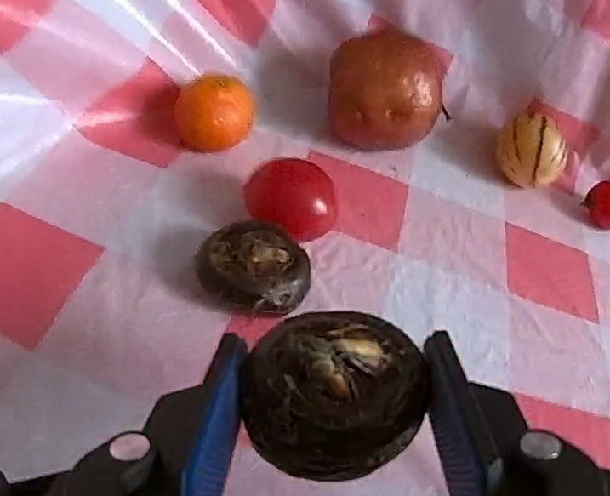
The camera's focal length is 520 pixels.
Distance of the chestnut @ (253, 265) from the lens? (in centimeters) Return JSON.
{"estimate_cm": 18}
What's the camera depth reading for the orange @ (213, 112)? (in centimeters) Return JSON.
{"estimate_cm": 24}
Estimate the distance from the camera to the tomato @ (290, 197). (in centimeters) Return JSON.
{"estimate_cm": 21}
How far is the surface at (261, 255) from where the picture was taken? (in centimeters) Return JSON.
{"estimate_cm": 19}
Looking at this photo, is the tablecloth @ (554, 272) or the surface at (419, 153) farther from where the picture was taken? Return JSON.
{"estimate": "surface at (419, 153)"}
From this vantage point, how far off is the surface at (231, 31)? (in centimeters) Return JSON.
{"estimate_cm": 28}
